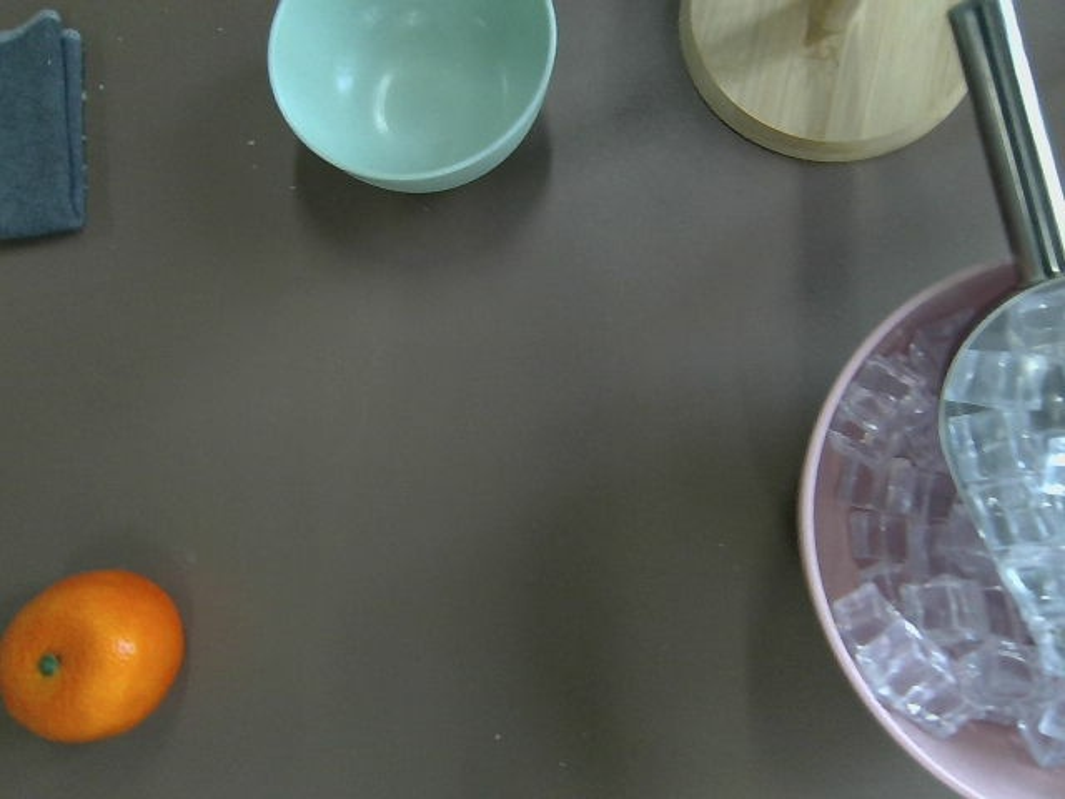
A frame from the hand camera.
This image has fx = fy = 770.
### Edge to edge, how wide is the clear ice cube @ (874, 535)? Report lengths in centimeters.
2.3

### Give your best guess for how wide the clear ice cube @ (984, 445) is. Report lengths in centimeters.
2.8

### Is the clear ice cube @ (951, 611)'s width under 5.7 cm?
yes

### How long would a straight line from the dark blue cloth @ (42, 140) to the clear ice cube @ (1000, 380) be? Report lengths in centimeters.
47.2

